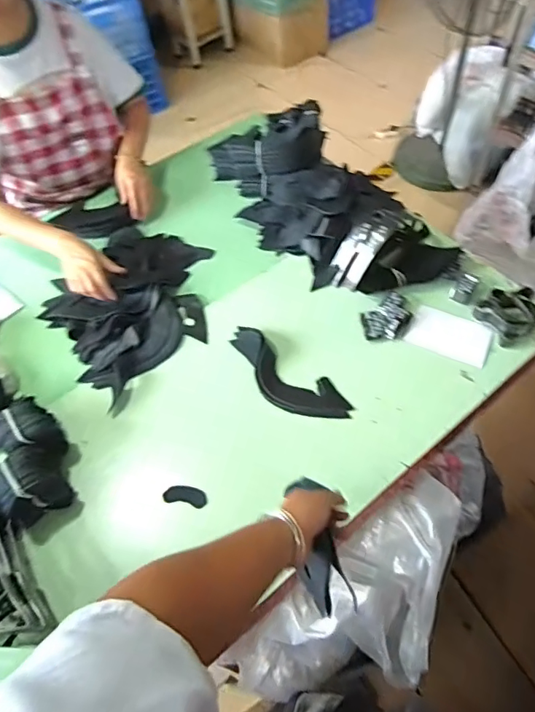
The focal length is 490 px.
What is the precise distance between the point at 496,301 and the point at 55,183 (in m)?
1.063

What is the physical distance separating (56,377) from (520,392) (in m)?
1.318

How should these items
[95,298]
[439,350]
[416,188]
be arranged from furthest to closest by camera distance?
[416,188] > [95,298] > [439,350]

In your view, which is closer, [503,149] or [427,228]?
[427,228]

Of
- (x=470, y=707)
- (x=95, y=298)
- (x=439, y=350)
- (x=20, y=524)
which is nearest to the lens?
(x=20, y=524)

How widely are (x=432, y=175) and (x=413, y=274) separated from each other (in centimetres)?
149.0

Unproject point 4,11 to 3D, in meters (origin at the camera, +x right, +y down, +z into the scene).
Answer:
(-0.497, -0.658, 0.948)

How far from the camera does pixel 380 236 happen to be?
38.80 inches

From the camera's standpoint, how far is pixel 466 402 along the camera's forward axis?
2.870 ft

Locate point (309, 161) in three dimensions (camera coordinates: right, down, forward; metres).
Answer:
(0.102, -0.463, 1.132)

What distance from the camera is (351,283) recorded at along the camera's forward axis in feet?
3.384

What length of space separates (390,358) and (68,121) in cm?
89.7

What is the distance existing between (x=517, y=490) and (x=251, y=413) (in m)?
1.035

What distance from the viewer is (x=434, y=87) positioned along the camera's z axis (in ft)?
7.021

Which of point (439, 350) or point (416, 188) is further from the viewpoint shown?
point (416, 188)

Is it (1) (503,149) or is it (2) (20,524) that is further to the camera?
(1) (503,149)

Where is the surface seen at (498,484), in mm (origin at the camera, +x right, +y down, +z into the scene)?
(729, 401, 1500)

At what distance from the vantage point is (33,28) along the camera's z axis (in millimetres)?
1062

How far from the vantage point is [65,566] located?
2.606 feet

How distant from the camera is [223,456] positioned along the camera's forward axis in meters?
0.873

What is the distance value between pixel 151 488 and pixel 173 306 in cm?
38.1

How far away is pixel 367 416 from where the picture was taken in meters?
0.884

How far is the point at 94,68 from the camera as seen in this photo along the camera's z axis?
1159mm
